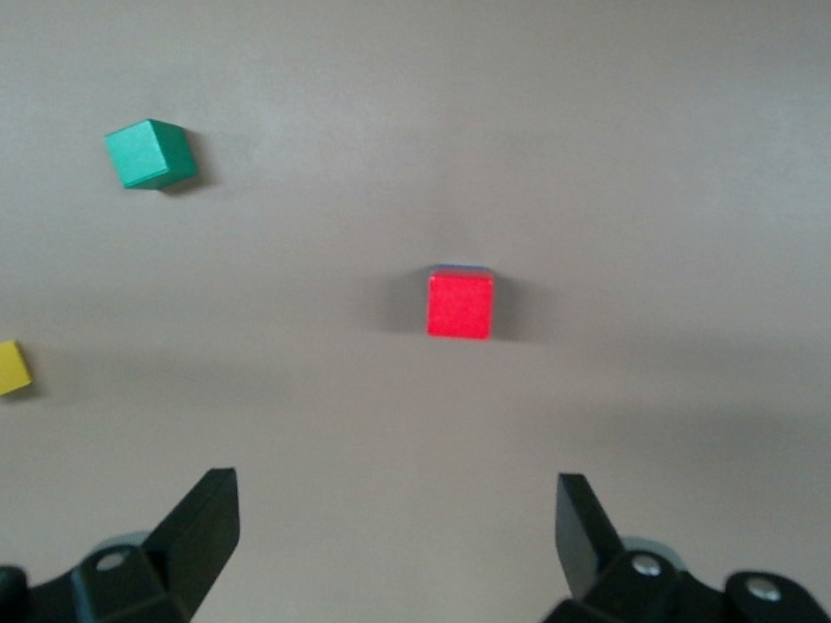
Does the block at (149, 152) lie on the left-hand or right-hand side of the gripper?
Left
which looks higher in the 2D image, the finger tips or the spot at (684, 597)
The finger tips
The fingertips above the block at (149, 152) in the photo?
No
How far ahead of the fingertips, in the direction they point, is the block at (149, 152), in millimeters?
339 mm
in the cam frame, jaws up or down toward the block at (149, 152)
Up
